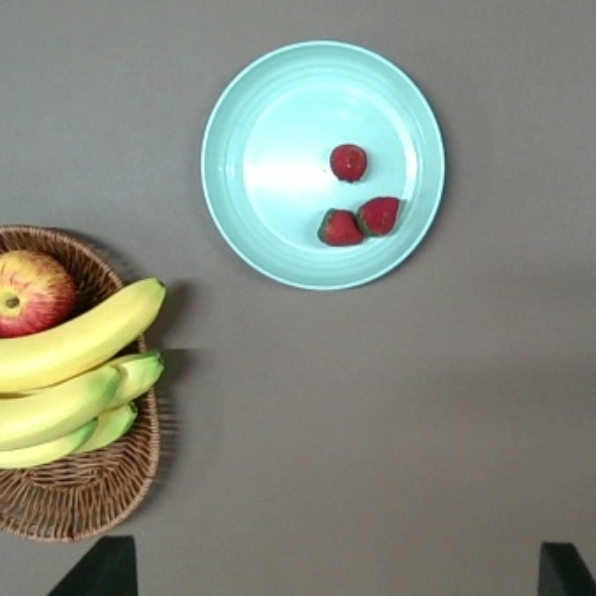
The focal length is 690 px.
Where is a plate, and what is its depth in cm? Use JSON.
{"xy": [275, 122], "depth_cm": 56.6}
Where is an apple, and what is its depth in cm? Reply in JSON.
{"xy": [22, 290], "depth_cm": 52.7}
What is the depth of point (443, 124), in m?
0.569
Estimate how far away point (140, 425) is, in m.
0.591
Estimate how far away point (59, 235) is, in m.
0.559
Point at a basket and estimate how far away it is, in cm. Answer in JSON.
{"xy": [44, 499], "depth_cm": 61.4}
